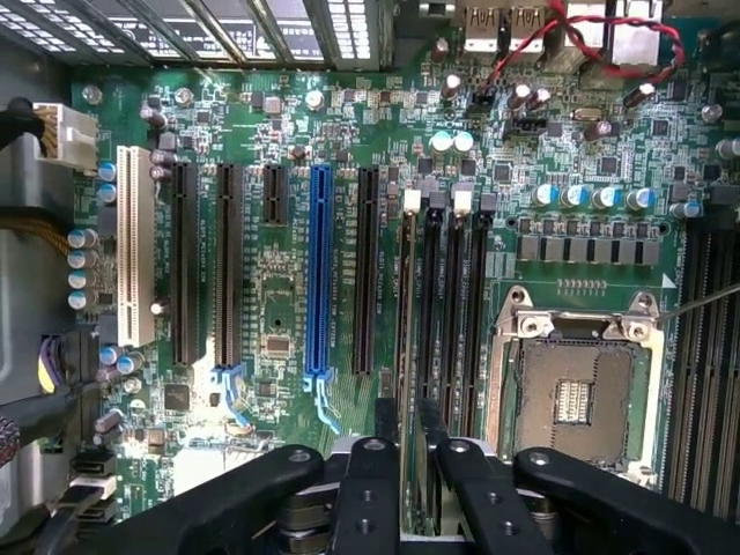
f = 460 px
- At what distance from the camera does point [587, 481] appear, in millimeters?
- 96 millimeters
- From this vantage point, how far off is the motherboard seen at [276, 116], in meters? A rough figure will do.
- 0.20 meters
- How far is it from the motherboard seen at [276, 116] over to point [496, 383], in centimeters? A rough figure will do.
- 15 centimeters
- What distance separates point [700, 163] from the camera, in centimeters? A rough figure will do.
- 19 centimeters
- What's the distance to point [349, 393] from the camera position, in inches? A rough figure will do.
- 8 inches
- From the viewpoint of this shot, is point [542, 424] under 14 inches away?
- yes
